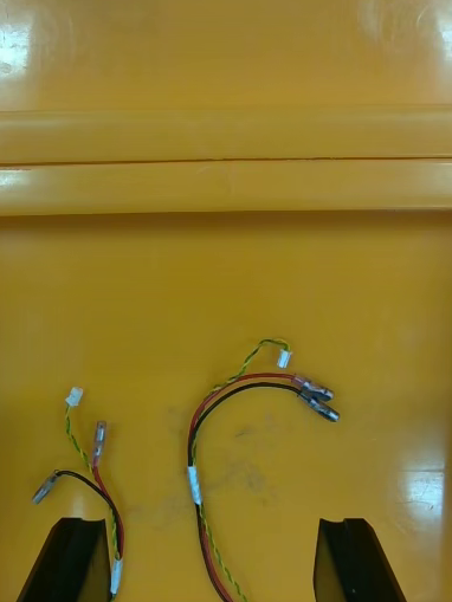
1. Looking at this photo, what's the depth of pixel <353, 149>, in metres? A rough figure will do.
approximately 0.14 m
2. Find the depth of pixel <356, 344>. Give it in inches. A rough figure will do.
approximately 9 in
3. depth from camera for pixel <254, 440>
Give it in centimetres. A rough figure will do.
approximately 24 cm
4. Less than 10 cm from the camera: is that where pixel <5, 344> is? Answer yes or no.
no
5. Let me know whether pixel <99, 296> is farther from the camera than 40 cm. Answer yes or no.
no
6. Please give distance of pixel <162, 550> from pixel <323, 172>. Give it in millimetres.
approximately 221 mm
